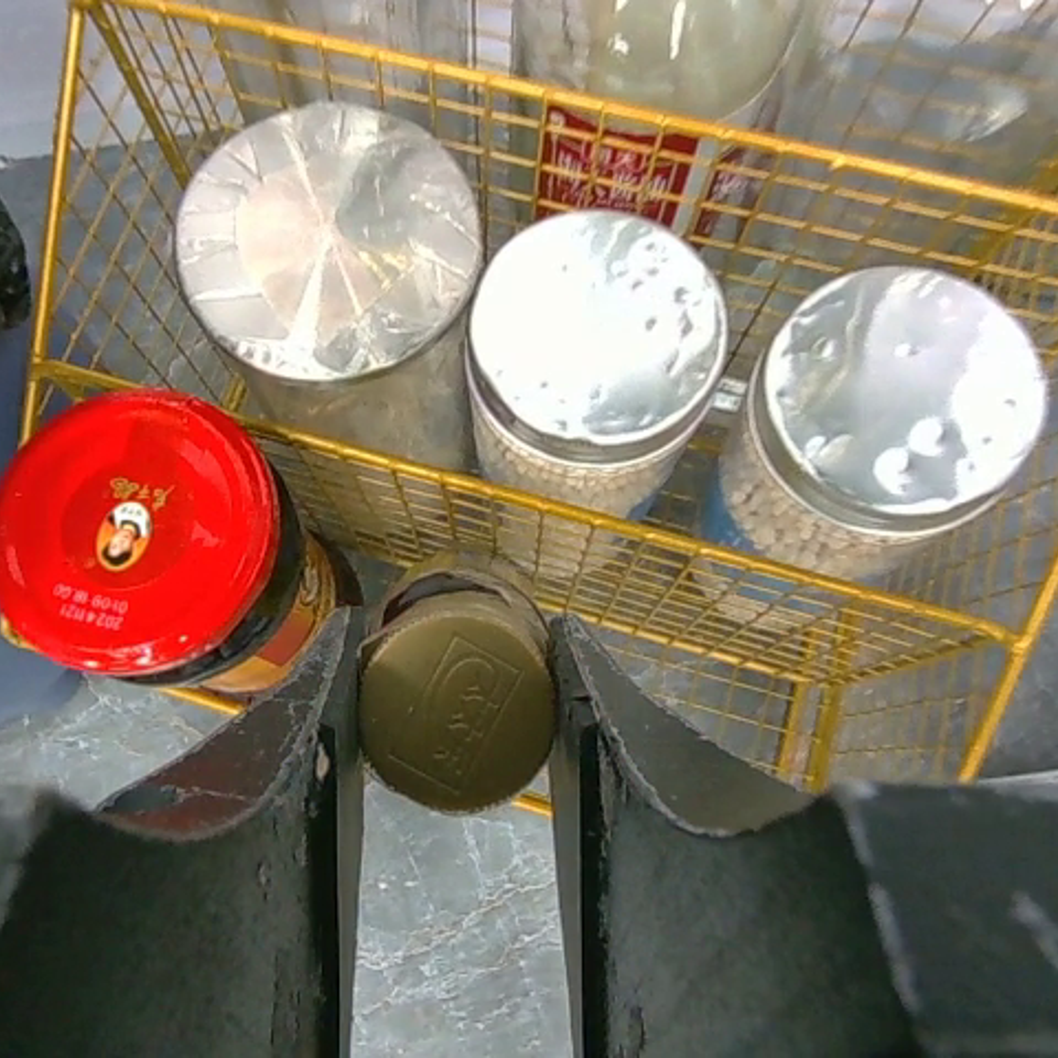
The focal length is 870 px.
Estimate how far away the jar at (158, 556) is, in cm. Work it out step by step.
True span ≈ 6.2 cm
Edges: (55, 660), (261, 454)
Apparent span = √((261 − 55)² + (660 − 454)²) = 291 px
Depth = focal length × true span ÷ apparent span = 870 × 6.2 ÷ 291 = 18.5 cm
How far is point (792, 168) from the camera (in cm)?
18.3
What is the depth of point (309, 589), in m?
0.237
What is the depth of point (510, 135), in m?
0.200
